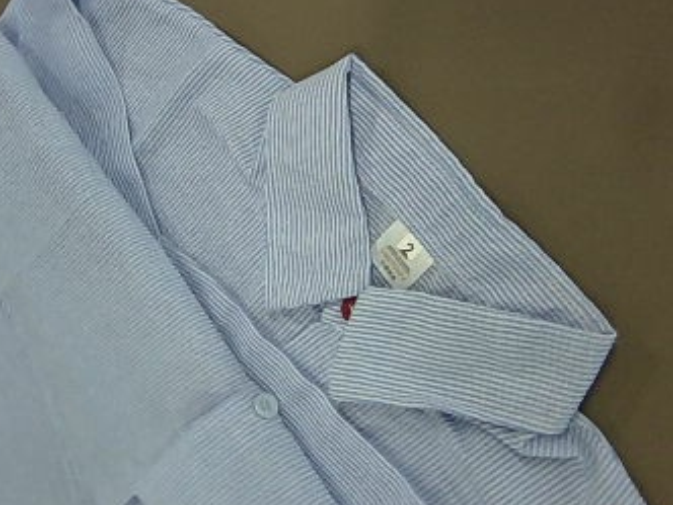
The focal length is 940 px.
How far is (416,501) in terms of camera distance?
0.412 metres

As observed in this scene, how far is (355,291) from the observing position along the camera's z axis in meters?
0.426

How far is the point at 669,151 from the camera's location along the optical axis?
14.52 inches

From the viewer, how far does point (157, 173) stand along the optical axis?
0.480m

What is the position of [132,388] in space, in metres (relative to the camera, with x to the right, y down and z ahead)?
(-0.103, 0.069, 0.469)

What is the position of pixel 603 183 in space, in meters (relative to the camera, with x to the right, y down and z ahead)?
(0.104, -0.027, 0.381)

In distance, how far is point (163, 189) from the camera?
479 millimetres

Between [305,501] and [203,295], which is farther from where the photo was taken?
[203,295]

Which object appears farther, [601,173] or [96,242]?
[96,242]

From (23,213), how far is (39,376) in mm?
89

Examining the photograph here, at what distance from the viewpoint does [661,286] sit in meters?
0.374

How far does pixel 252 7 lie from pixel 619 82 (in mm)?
176

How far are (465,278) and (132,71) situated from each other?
20.4 centimetres

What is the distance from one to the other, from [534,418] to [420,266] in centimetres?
7.7

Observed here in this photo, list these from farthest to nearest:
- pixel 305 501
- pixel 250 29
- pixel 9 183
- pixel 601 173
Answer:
pixel 9 183 → pixel 250 29 → pixel 305 501 → pixel 601 173

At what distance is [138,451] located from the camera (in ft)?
1.534

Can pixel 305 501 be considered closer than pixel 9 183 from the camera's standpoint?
Yes

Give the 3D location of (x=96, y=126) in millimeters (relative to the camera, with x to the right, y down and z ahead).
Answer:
(-128, -67, 490)

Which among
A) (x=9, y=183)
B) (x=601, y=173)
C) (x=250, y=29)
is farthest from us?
(x=9, y=183)

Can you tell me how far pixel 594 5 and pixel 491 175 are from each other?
7.8 cm

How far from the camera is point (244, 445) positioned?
43.6 cm

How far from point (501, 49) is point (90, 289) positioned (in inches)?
9.32

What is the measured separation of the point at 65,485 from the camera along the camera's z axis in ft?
1.641
